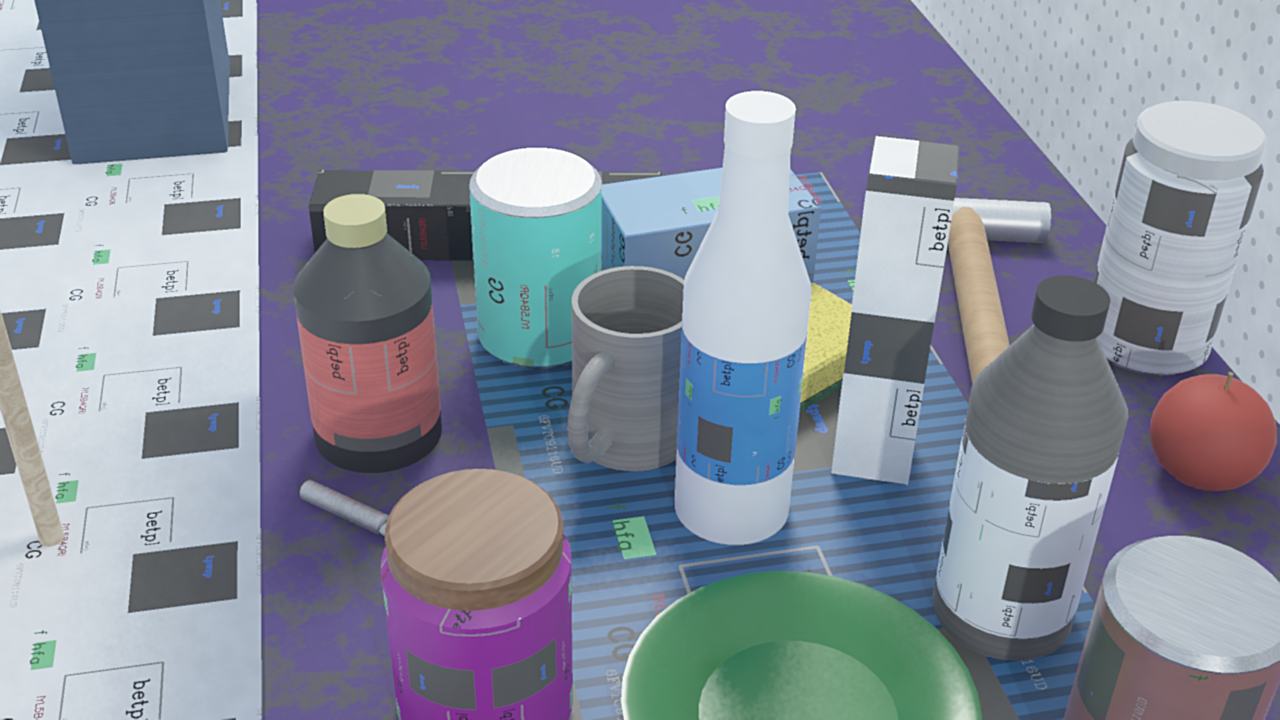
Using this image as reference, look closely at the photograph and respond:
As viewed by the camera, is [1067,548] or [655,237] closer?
[1067,548]

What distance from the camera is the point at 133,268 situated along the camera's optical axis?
223.5 centimetres

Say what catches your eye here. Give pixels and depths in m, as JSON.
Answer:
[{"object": "jar", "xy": [1176, 233], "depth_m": 0.827}, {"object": "bottle", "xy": [744, 338], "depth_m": 0.689}]

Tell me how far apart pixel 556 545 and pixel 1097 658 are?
22.1cm

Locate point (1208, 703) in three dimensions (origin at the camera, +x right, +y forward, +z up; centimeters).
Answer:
(21.6, 57.2, -13.1)

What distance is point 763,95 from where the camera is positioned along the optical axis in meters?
0.66

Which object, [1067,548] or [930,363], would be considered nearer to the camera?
[1067,548]

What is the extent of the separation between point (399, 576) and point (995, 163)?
2.138 feet

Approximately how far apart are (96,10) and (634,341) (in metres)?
1.86

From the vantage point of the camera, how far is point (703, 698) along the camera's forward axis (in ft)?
2.23

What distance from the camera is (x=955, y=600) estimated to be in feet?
2.31

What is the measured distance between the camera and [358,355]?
2.491 ft

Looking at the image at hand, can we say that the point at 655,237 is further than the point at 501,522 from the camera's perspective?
Yes

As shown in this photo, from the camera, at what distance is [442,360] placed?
88.8cm

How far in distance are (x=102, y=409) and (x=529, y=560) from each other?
152.1 centimetres

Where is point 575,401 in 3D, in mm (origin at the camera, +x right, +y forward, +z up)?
(-32, 751, -21)

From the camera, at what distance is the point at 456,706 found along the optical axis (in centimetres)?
61.8

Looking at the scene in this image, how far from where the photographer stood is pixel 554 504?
620 mm
